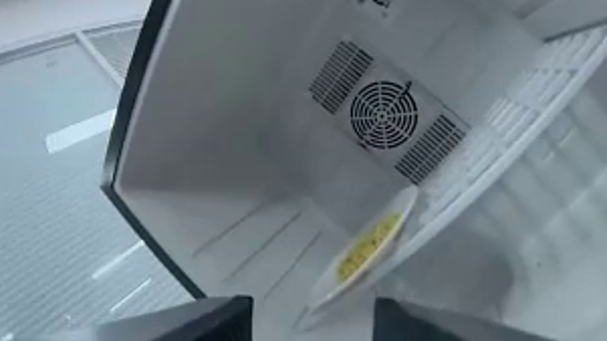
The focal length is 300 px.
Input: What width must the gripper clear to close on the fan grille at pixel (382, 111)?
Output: 82 millimeters
